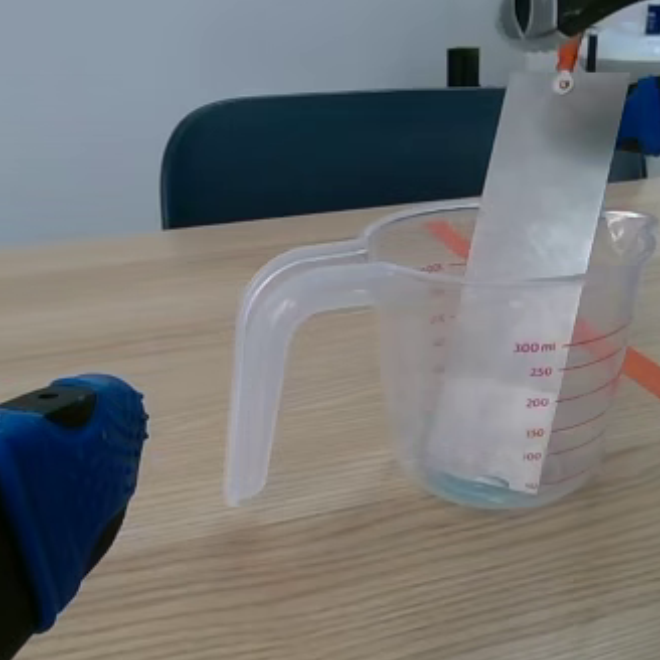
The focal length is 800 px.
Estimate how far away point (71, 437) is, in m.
0.097
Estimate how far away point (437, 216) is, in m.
0.292
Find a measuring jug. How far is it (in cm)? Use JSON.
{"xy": [405, 270], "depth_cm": 22.4}
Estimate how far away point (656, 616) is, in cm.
22.5
